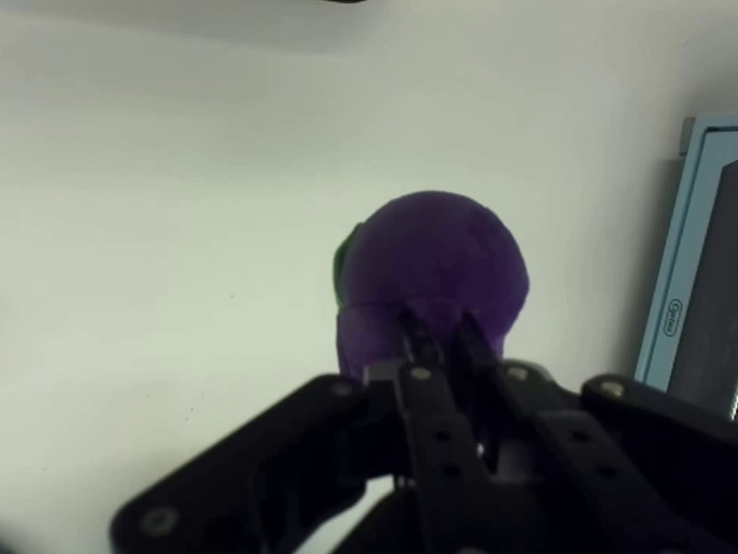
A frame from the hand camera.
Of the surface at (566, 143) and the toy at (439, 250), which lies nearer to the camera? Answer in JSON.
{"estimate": "toy at (439, 250)"}
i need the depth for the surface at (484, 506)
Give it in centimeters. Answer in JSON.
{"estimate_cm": 8.2}
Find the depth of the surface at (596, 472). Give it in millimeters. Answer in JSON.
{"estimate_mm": 92}
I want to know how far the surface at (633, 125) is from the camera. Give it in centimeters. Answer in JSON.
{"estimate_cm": 41.0}
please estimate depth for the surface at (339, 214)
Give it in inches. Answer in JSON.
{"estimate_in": 14.2}
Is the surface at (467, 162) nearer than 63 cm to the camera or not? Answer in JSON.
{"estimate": true}
